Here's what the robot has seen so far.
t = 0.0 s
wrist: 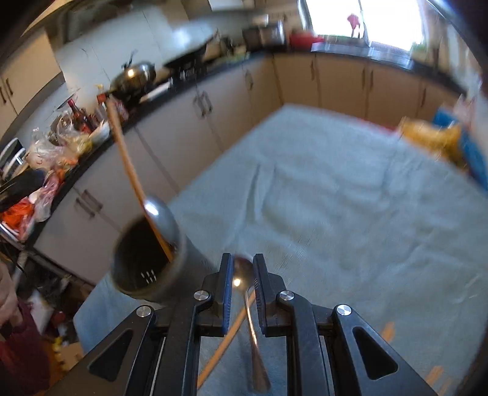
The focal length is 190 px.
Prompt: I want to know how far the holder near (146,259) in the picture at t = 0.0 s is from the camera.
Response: about 6.9 inches

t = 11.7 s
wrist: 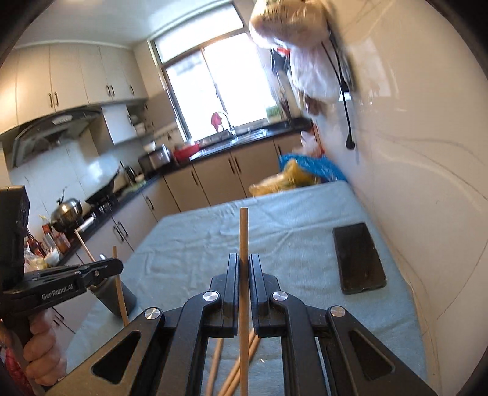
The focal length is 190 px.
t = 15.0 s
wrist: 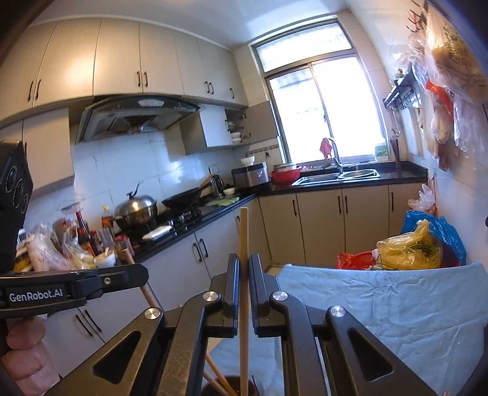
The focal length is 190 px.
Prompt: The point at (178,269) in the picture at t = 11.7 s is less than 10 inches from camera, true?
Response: no

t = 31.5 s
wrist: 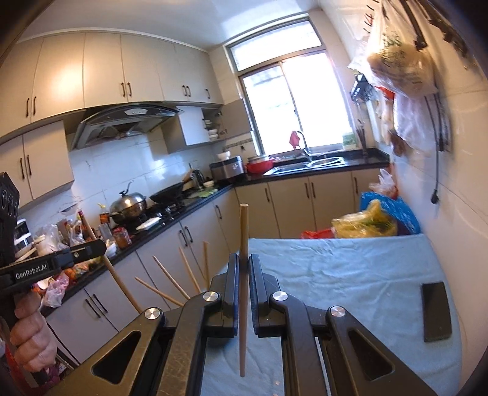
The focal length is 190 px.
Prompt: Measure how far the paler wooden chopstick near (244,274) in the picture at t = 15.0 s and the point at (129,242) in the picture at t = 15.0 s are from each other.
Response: about 32.7 inches

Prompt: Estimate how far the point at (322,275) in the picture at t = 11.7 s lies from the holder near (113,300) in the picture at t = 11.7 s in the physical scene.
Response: about 16.4 inches

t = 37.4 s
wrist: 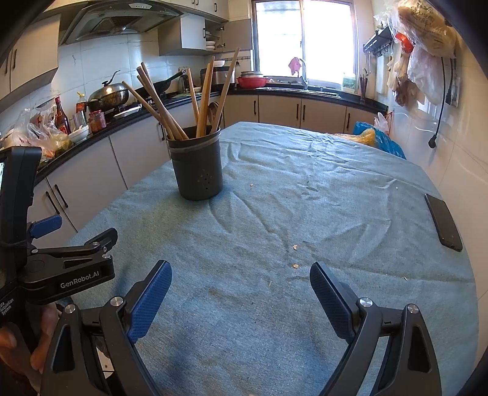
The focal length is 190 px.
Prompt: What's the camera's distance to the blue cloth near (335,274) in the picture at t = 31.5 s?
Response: about 17.4 inches

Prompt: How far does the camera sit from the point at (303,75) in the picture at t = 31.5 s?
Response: about 62.8 inches

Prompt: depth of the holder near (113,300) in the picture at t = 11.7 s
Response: about 11.7 inches

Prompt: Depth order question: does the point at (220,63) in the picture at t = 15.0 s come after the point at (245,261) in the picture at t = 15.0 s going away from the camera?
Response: yes

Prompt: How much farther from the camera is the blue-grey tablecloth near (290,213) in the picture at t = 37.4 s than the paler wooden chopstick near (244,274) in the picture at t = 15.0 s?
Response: 6.0 inches

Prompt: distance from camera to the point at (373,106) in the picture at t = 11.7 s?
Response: about 13.2 inches

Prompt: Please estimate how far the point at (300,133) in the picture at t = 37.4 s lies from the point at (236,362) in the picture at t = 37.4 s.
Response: about 23.2 inches

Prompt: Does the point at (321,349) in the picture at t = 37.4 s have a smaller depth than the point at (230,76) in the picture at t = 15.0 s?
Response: yes

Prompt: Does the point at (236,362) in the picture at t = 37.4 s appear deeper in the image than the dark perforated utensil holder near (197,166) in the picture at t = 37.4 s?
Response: no

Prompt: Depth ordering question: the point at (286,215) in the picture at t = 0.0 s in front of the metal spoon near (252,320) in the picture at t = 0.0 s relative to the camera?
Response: no

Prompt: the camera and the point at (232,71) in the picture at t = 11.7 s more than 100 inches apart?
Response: no

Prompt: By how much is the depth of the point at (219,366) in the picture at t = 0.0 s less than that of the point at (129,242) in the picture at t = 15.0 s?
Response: 23.8 inches

